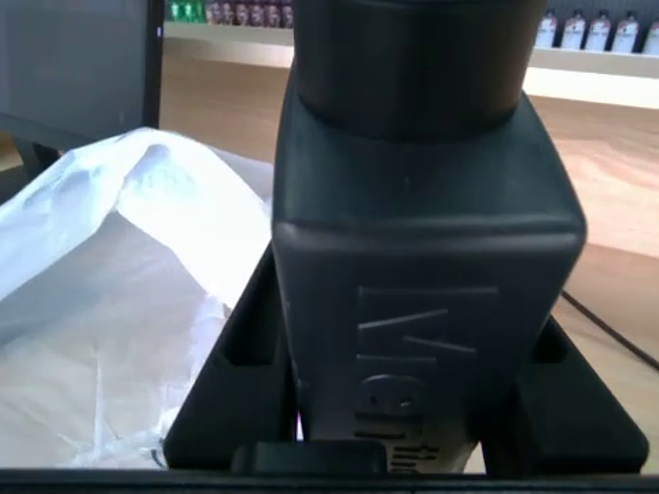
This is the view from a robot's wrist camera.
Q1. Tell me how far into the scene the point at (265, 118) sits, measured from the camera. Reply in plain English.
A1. The camera depth at the point at (265, 118) is 518 mm.

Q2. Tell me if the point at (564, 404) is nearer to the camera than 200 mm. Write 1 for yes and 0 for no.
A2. 1

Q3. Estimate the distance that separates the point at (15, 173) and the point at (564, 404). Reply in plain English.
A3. A straight line from the point at (15, 173) to the point at (564, 404) would be 677 mm long.

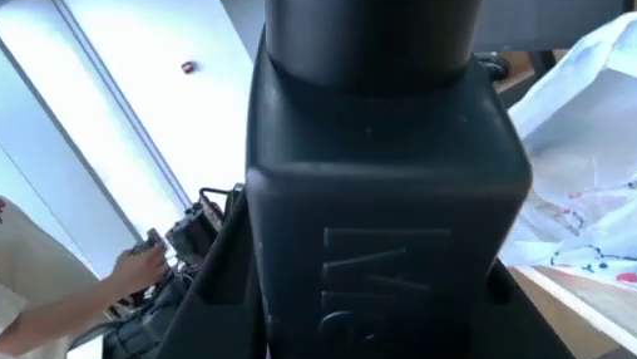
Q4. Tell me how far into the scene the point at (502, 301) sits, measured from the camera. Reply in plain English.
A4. The camera depth at the point at (502, 301) is 82 mm.

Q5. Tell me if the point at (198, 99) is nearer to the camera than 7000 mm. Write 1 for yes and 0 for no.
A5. 1

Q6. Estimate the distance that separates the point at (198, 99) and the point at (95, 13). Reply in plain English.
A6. A straight line from the point at (198, 99) to the point at (95, 13) would be 868 mm long.

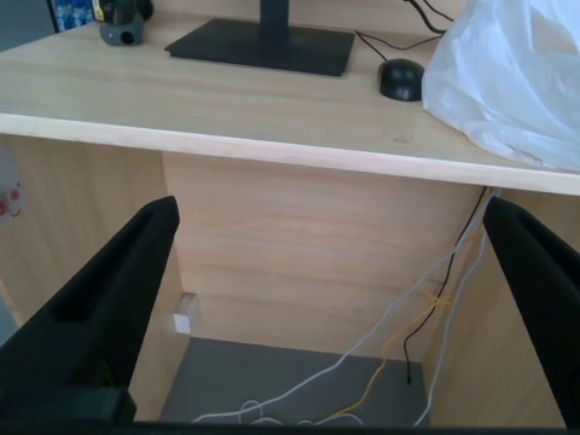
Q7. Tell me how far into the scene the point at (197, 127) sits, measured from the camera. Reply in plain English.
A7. The camera depth at the point at (197, 127) is 330 mm.

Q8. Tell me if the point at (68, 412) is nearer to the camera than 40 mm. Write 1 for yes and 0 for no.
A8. 0

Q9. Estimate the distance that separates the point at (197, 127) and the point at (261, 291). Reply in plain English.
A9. A straight line from the point at (197, 127) to the point at (261, 291) would be 727 mm long.

